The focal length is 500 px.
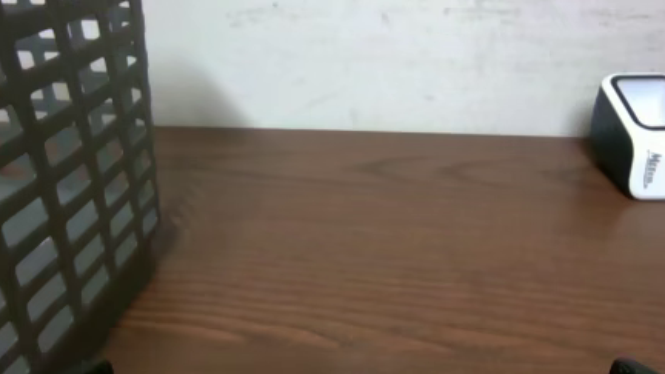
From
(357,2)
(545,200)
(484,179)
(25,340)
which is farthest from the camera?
(357,2)

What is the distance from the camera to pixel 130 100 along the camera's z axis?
0.32 metres

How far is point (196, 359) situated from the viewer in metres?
0.32

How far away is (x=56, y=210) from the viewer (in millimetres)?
257

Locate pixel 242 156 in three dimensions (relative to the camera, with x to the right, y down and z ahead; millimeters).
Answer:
(-103, -35, 584)

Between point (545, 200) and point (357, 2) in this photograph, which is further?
point (357, 2)

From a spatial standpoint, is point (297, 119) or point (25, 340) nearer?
point (25, 340)

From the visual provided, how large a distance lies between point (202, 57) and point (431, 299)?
422 mm

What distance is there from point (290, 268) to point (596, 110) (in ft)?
1.21

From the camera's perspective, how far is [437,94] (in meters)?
0.60

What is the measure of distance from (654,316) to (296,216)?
0.30m

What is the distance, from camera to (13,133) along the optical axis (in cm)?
22.5

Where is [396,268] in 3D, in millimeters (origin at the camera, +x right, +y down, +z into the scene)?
(51, 64, 390)

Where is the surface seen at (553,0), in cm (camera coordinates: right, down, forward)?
(23.6, -19.8, 53.0)

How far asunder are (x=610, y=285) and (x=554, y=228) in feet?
0.26

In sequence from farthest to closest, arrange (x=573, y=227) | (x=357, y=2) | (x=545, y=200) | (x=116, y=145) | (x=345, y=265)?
(x=357, y=2), (x=545, y=200), (x=573, y=227), (x=345, y=265), (x=116, y=145)

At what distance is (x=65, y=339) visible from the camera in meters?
0.28

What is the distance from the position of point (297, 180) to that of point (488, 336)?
10.51 inches

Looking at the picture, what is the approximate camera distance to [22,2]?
0.739 ft

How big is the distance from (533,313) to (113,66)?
313 mm

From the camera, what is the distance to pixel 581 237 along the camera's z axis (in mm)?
416

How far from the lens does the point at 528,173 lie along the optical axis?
52.1 centimetres

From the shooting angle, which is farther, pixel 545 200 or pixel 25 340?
pixel 545 200
